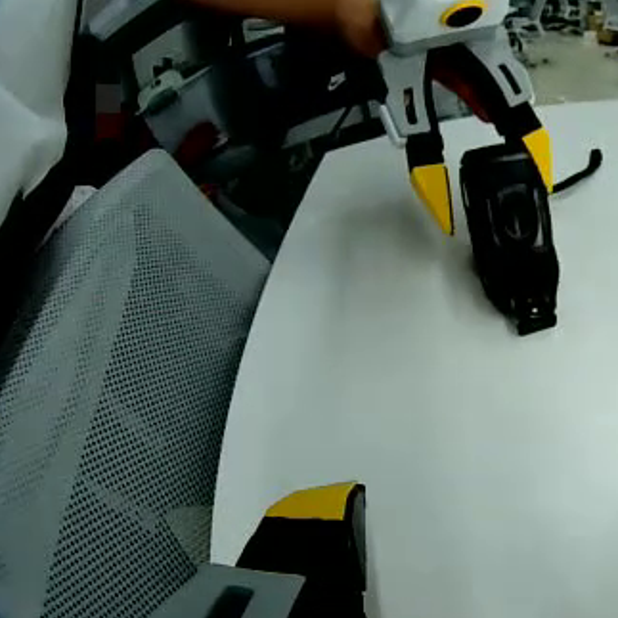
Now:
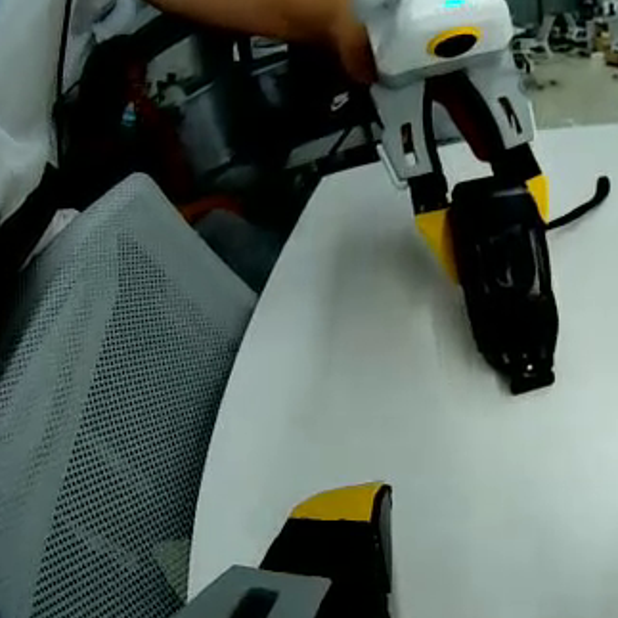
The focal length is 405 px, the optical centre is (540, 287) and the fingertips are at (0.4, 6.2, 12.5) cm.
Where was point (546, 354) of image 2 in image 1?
[549, 298]
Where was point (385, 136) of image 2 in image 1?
[388, 100]
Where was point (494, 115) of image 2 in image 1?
[496, 78]
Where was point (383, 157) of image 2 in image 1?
[386, 119]
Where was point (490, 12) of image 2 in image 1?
out of view
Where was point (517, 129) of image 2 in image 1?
[516, 90]
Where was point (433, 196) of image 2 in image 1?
[432, 153]
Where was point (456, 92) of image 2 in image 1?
[455, 64]
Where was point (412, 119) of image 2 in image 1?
[414, 85]
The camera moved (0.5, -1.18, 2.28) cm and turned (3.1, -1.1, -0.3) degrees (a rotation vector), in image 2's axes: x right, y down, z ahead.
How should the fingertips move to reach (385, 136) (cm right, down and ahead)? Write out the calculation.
Same point in image 1: (388, 100)
Lens distortion: too large to triangulate
Estimated depth ≈ 21.8 cm
Right of the camera ≈ -9.3 cm
Down from the camera ≈ -9.0 cm
Offset = (right, down, depth) - fingertips = (-9.3, -9.0, 21.8) - (0.4, 6.2, 12.5) = (-9.7, -15.2, 9.3) cm
Between the fingers? no
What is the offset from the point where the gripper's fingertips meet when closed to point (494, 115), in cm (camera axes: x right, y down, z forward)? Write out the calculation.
Same point in image 1: (496, 78)
Lens distortion: too large to triangulate
Estimated depth ≈ 23.2 cm
Right of the camera ≈ -2.8 cm
Down from the camera ≈ -10.5 cm
Offset = (right, down, depth) - fingertips = (-2.8, -10.5, 23.2) - (0.4, 6.2, 12.5) = (-3.2, -16.7, 10.7) cm
Between the fingers? no
